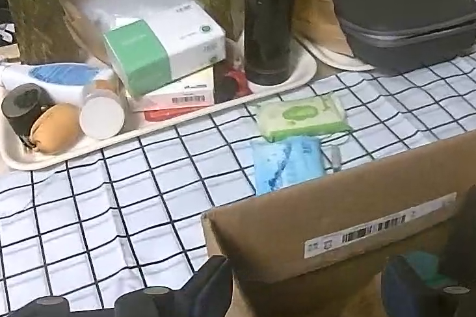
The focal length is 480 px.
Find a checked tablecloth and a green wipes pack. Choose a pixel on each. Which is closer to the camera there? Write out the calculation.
Checked tablecloth: pixel (85, 218), depth ~ 46.1 cm
Green wipes pack: pixel (303, 117), depth ~ 56.9 cm
Comparison: 46.1 < 56.9
Answer: checked tablecloth
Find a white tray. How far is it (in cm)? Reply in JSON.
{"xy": [13, 160], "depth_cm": 49.5}
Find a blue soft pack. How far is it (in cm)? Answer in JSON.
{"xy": [287, 163], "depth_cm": 52.1}
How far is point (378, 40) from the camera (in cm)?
61.7
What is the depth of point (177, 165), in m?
0.526
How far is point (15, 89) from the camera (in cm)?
53.3
